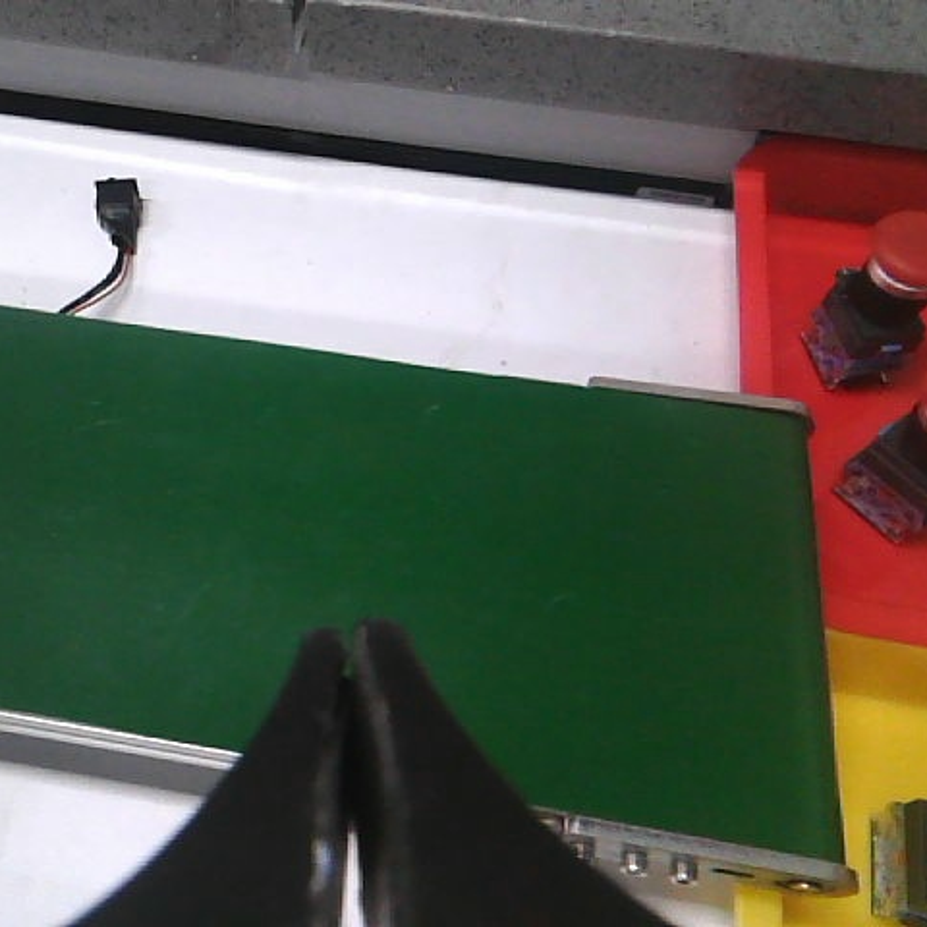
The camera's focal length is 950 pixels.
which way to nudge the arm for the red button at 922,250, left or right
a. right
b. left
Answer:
a. right
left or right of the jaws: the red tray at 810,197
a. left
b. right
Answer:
b. right
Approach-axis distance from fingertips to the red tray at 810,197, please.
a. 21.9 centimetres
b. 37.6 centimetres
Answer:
b. 37.6 centimetres
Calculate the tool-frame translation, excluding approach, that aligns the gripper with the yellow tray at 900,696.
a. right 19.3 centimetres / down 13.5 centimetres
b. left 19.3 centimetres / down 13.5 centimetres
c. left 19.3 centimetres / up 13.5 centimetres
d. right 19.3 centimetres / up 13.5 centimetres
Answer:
a. right 19.3 centimetres / down 13.5 centimetres
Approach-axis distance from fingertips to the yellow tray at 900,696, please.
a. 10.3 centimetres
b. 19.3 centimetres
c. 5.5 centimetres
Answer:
b. 19.3 centimetres
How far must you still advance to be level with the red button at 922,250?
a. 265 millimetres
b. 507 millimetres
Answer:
a. 265 millimetres
